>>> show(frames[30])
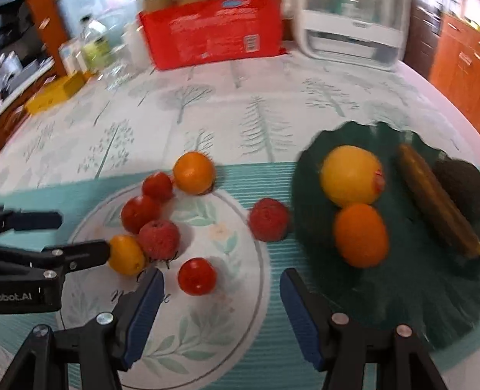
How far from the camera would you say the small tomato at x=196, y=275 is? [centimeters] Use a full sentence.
The small tomato at x=196, y=275 has a depth from the camera of 15.0 cm.
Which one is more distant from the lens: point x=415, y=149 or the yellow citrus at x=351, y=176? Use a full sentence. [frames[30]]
Of point x=415, y=149 and the yellow citrus at x=351, y=176, the one with the larger depth is point x=415, y=149.
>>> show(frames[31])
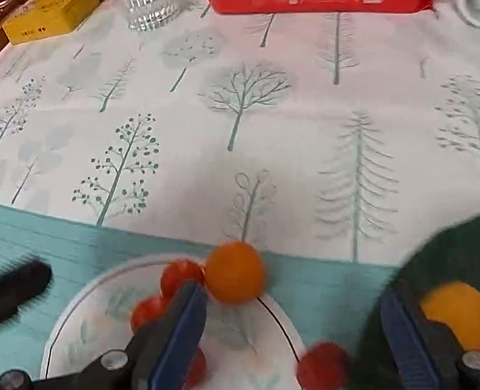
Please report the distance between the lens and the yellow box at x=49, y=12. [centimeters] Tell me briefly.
The depth of the yellow box at x=49, y=12 is 51.3 cm.
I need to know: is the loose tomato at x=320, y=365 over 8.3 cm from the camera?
Yes
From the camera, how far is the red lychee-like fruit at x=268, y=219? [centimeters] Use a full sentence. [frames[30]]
From the lens, the red lychee-like fruit at x=268, y=219 is about 17.2 cm away.
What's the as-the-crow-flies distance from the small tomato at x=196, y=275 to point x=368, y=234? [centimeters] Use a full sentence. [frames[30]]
Measured point to point, the small tomato at x=196, y=275 and point x=368, y=234 are 11.9 cm apart.
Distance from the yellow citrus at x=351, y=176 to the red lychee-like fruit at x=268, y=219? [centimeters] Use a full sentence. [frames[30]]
Between the red lychee-like fruit at x=268, y=219 and the yellow citrus at x=351, y=176, the distance is 7.3 cm.
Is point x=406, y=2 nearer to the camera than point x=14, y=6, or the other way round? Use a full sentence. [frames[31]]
Weighing point x=14, y=6 against point x=406, y=2 for camera distance, the nearer is point x=406, y=2.
